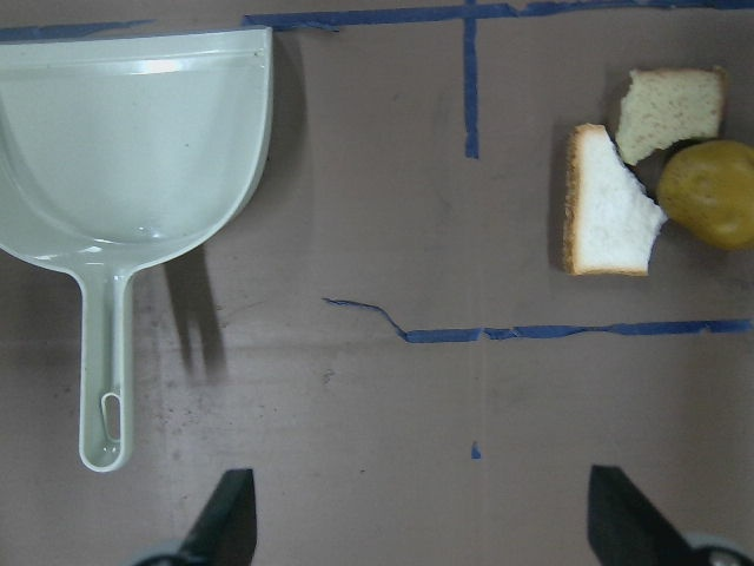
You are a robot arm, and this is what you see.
### Would a gripper nudging the handle straight to the image's closest side edge push it right or left?
left

### With pixel x increasing to the right, is the white dustpan's x-coordinate minus the image centre's x positive or negative?
negative

### Does a rightward nudge carry the handle away from the centre or toward the centre of the image?
toward the centre

### If the two vertical halves of the frame changed places, would the white dustpan be found to the right of the centre line?
yes

